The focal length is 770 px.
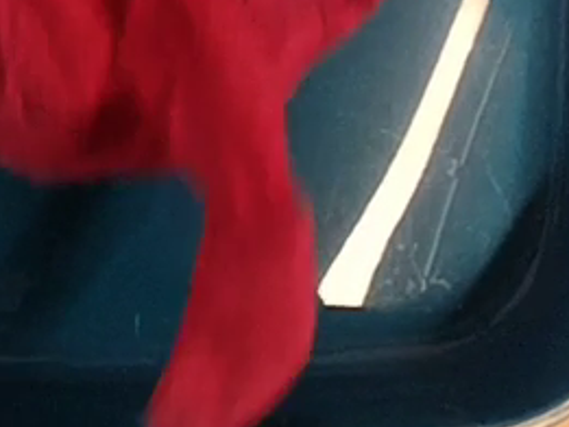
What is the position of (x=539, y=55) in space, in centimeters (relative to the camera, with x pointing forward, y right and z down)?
(11.2, 3.9, -2.3)

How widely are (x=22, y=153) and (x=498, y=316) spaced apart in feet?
0.24

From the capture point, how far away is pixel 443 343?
4.44 inches

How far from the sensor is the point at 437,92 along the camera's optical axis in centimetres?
11.0

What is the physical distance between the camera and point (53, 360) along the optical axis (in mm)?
104

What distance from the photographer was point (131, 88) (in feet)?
0.28

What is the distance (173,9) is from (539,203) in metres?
0.07

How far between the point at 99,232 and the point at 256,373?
3.3 centimetres

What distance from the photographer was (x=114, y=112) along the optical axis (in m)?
0.09

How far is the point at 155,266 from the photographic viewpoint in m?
0.10

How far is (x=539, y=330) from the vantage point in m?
0.11

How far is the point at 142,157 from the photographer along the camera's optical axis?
0.287 ft

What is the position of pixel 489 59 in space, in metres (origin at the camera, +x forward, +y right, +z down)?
(0.111, 0.031, -0.022)

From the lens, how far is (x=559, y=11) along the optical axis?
11.2 centimetres

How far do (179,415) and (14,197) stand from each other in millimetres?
39

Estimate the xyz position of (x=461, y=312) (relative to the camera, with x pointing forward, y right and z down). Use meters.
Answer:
(0.114, 0.027, 0.015)

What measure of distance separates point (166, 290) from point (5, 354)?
25 millimetres
